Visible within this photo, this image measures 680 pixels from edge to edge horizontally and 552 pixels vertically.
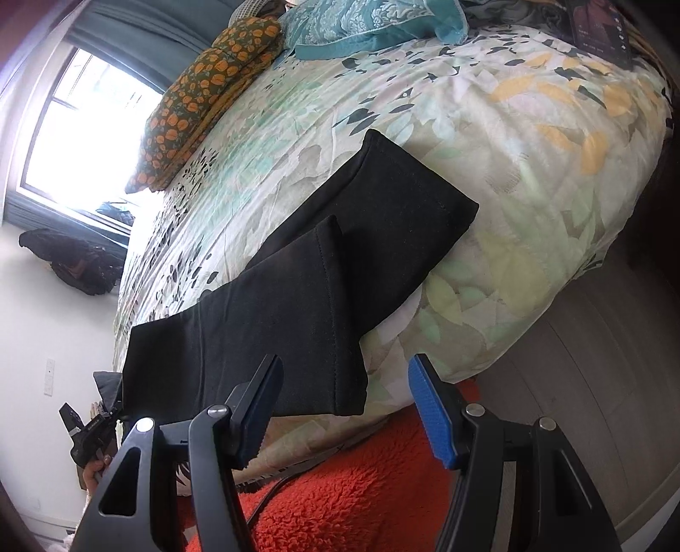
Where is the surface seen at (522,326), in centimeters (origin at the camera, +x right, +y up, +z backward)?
(10.8, -2.1, -13.0)

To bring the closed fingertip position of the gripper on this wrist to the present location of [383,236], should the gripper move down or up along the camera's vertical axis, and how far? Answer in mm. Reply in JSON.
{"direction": "up", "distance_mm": 69}

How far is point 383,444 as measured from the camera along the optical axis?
0.161 metres

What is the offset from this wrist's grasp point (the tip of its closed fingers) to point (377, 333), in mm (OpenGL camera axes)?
(19, 11, -27)

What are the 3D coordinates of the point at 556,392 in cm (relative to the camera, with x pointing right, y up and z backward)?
(45.0, -21.4, -38.5)

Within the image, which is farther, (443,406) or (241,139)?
(241,139)

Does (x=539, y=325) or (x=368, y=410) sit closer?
(x=368, y=410)

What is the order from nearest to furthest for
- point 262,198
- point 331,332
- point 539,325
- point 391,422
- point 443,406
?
point 443,406 → point 331,332 → point 391,422 → point 262,198 → point 539,325

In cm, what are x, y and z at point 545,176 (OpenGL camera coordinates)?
(12.0, 6.9, -10.9)

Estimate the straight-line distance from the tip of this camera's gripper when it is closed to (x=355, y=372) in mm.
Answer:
11

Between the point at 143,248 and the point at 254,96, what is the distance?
734 mm

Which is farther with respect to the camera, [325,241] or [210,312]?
[210,312]

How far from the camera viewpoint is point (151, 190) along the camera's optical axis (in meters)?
0.910

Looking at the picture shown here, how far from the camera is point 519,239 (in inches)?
4.76

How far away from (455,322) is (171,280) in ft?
1.752

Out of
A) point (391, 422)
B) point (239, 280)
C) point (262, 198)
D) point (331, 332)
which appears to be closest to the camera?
point (331, 332)

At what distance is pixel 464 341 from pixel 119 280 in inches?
123.43

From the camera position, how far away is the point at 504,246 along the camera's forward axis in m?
0.125

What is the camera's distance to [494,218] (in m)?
0.127

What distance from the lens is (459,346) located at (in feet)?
0.468

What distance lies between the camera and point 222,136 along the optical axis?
0.649m

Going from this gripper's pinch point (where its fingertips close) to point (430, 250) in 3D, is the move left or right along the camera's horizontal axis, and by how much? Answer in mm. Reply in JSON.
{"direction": "right", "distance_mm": 44}

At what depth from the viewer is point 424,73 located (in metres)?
0.198

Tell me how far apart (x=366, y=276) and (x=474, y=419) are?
10.4 centimetres

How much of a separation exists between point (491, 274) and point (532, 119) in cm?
11.8

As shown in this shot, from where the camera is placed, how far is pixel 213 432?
6.2cm

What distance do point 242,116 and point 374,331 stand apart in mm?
767
